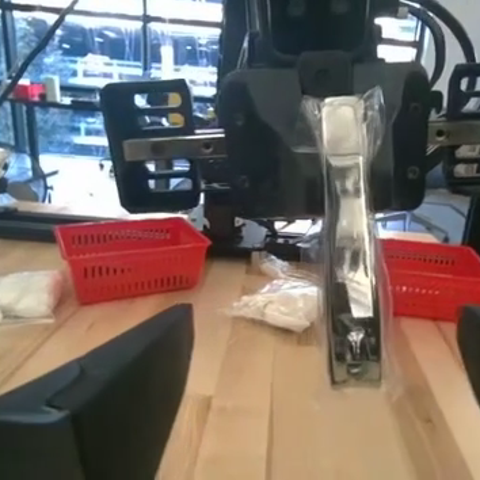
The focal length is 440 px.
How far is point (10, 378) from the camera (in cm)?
33.3
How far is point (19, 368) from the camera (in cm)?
34.6
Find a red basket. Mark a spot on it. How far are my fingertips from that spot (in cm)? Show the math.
Where the fingertips would meet: pixel (335, 316), depth ≈ 11.0 cm
Red basket: pixel (133, 258), depth ≈ 46.1 cm
Forward = object depth − fingertip depth = 46.1 − 11.0 = 35.1 cm
Right of the fingertips ≈ -17.9 cm
Down from the fingertips ≈ 0.0 cm
Straight-line distance = √(forward² + right² + down²) = √(35.1² + (-17.9)² + 0.0²) = 39.4 cm
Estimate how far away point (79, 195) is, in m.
3.422
